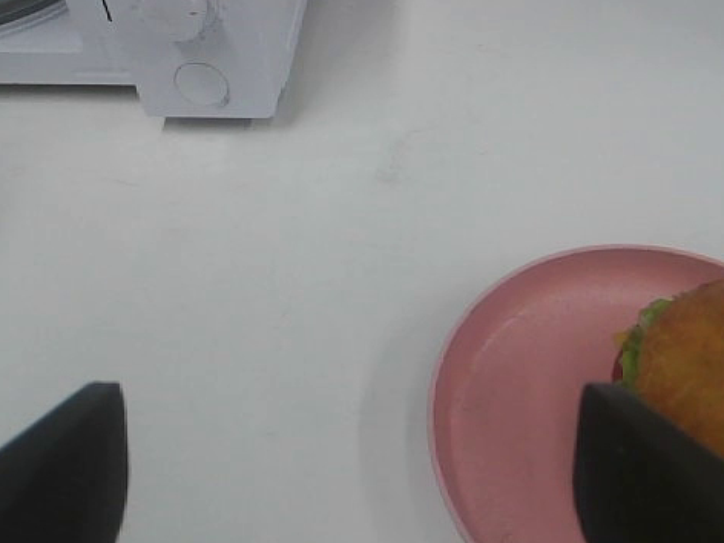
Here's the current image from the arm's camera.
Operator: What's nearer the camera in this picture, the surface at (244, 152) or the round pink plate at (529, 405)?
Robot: The round pink plate at (529, 405).
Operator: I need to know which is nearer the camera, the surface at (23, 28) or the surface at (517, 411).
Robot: The surface at (517, 411).
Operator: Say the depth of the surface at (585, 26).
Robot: Approx. 597 mm.
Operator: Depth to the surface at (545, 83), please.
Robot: Approx. 556 mm.
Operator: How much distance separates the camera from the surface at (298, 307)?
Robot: Approx. 439 mm.
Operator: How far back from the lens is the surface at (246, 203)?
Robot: Approx. 497 mm.
